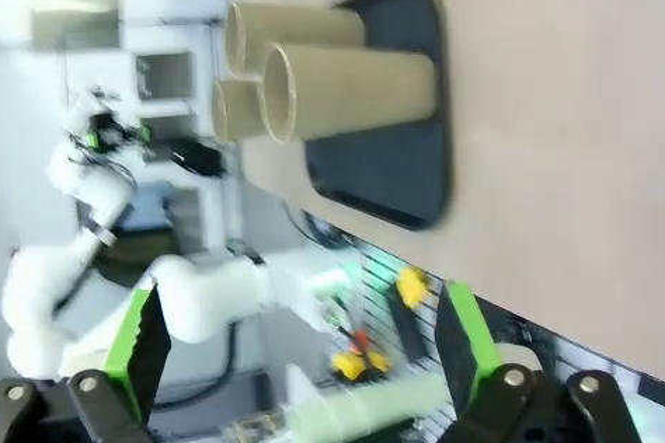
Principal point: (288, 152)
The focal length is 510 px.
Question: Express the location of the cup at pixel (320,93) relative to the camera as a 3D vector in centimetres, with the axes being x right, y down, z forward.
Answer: [2.4, -5.6, 41.7]

